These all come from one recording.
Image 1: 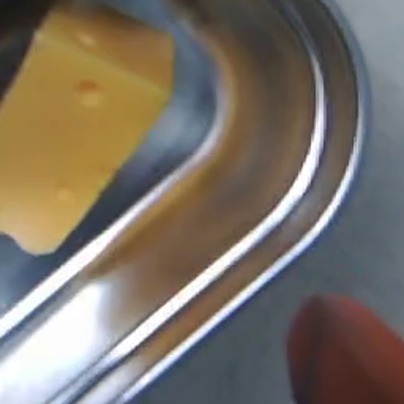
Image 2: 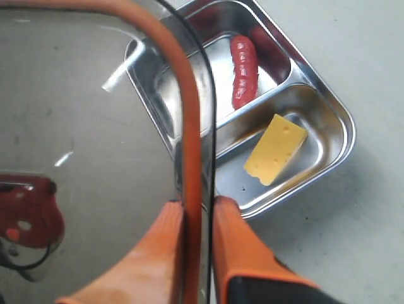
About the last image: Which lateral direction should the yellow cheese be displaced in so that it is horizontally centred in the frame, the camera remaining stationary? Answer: left
